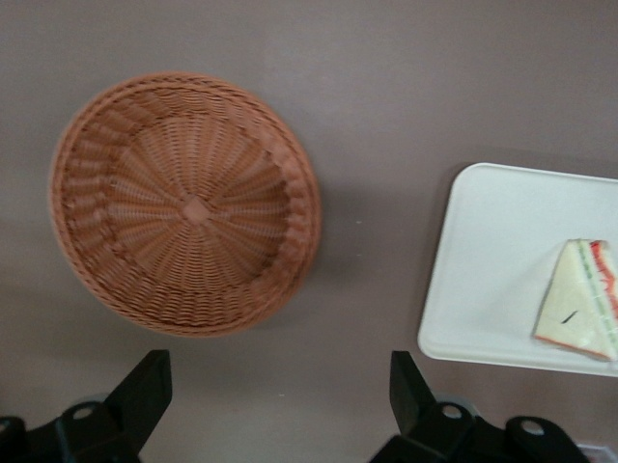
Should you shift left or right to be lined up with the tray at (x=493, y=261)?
right

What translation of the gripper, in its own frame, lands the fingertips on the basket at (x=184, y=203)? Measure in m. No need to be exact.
0.14 left, 0.04 up, 0.29 forward

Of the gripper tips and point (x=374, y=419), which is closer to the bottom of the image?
Point (x=374, y=419)

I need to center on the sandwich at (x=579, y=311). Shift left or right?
right

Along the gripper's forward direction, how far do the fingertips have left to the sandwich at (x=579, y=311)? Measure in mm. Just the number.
261

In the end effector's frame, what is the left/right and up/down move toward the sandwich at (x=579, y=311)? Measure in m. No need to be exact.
0.33 right, 0.08 down

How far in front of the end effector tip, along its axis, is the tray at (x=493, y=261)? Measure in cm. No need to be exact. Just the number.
31

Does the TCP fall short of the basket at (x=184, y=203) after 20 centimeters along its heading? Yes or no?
Yes

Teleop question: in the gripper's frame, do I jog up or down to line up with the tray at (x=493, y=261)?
down

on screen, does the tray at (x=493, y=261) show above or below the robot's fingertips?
Above

